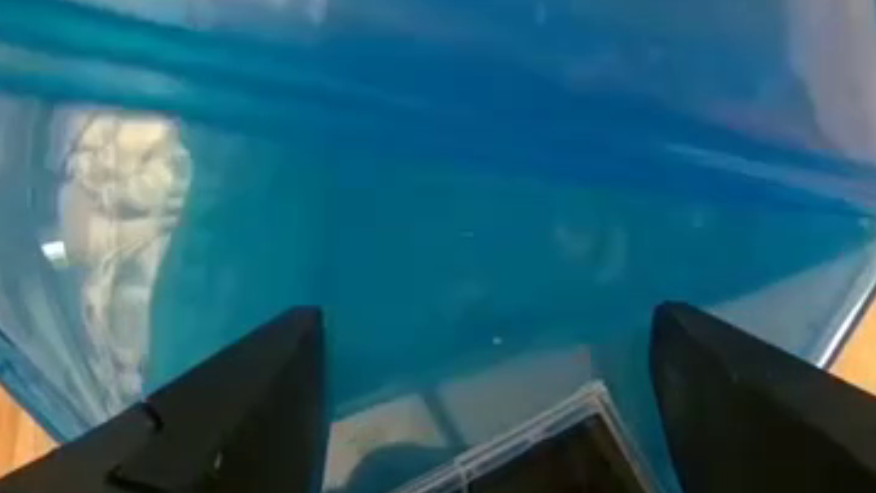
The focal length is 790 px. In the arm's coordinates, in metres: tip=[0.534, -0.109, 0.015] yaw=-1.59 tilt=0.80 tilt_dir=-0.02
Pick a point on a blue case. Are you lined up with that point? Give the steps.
Blue case: pixel (91, 233)
Spot straight below the gripper: (488, 363)
Gap right in the image ≈ -0.059 m
Gap up in the image ≈ 0.018 m
Image right, in the arm's axes = (cos(yaw), sin(yaw)) = (cos(-1.59), sin(-1.59)) = (-0.019, -1.000)
Image up, in the arm's axes = (-sin(yaw), cos(yaw)) = (1.000, -0.019)
Move = gap right * image right + gap up * image up = -0.059 * (-0.019, -1.000) + 0.018 * (1.000, -0.019) = (0.019, 0.059) m
New position = tip + move = (0.534, -0.109) + (0.019, 0.059) = (0.553, -0.050) m
Length of the move = sqrt(0.019^2 + 0.059^2) = 0.062 m
Lined up (within 0.02 m)? 0.062 >= 0.02, so no
